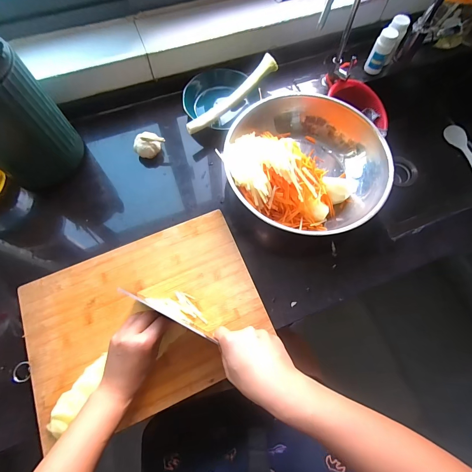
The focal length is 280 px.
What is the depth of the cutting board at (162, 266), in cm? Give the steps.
Edge pixels: (30, 380), (258, 292)
True span: about 40.2 cm
Span in the image = sqrt((258 - 30)^2 + (380 - 292)^2) = 244 px
Depth = focal length * true span / span in the image = 280 * 40.2 / 244 = 46.1 cm
